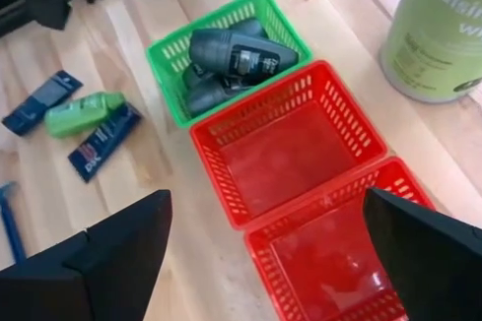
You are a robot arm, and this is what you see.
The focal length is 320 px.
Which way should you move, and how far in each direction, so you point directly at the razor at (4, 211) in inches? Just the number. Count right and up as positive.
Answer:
[-11.7, -5.6]
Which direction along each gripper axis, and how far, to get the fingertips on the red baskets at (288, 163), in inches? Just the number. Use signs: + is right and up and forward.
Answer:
[1.4, -3.1, 8.8]
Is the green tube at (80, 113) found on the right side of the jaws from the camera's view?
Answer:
Nope
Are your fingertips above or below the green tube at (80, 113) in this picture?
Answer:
Below
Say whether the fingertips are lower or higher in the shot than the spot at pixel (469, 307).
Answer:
Higher
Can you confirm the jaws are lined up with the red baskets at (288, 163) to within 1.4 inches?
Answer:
Nope
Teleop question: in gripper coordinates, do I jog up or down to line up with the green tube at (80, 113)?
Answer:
down
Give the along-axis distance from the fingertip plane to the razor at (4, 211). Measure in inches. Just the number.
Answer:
9.2
